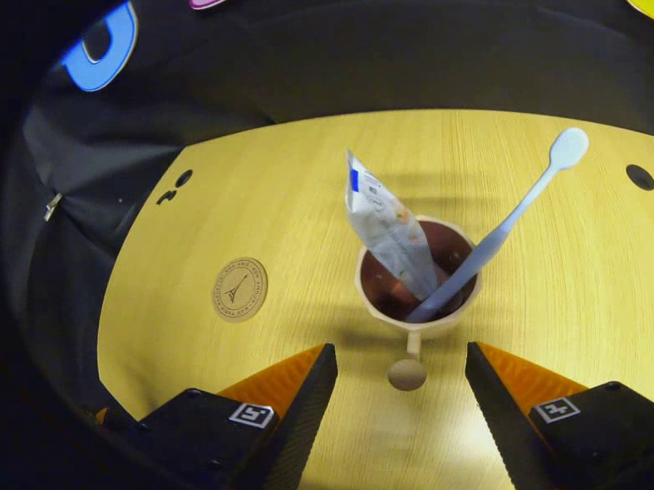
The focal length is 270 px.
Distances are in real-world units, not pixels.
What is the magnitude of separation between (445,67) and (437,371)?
401 mm

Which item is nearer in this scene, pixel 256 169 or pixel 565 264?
pixel 565 264

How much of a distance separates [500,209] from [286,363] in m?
0.262

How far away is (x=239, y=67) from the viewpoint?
31.1cm

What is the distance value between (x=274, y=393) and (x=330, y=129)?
44.3cm

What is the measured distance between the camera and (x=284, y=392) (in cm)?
9.8

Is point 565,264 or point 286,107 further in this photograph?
point 286,107

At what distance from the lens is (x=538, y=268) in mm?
193

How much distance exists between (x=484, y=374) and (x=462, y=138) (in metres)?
0.342

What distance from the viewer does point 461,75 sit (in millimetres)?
253

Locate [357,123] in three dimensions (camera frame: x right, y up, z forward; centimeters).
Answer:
(4.2, 23.3, 40.8)

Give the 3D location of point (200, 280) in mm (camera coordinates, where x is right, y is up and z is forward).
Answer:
(-189, -59, 360)

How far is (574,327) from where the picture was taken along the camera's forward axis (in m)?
0.150

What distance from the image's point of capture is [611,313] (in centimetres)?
13.3

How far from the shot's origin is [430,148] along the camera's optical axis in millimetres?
321

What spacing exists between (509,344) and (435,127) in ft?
1.128

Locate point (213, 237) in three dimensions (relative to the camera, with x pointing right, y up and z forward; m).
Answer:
(-0.182, 0.011, 0.395)

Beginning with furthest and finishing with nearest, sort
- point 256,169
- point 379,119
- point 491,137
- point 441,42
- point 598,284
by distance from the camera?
point 256,169
point 379,119
point 491,137
point 441,42
point 598,284

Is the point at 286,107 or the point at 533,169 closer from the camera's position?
the point at 533,169

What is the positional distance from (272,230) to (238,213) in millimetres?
89

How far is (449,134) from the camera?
0.320 meters

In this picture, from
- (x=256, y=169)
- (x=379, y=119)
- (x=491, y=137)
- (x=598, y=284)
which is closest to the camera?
(x=598, y=284)

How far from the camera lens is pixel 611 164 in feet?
0.618
